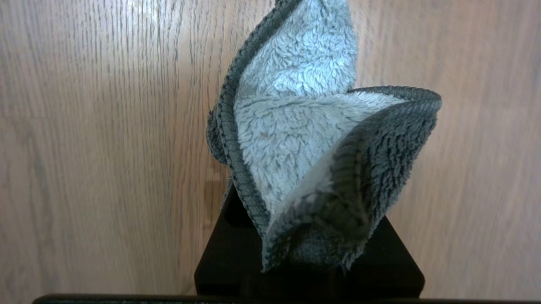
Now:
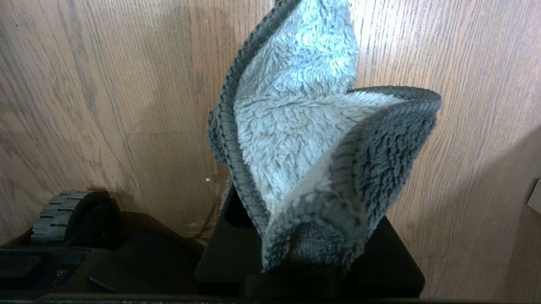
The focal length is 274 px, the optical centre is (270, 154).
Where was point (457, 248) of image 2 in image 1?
out of view
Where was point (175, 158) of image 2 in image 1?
out of view
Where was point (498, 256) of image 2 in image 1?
out of view
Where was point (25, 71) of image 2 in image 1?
out of view
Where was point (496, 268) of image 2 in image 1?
out of view
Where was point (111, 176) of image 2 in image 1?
out of view
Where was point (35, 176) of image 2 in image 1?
out of view
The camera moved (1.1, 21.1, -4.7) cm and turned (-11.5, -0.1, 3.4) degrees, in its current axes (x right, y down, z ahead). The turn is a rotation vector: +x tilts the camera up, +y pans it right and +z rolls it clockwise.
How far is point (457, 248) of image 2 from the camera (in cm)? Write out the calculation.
Match in image 1: out of view, so can't triangulate
Depth by eye: about 57.3 cm
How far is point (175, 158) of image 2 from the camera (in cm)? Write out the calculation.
Match in image 1: out of view, so can't triangulate
Depth by eye: about 51.2 cm
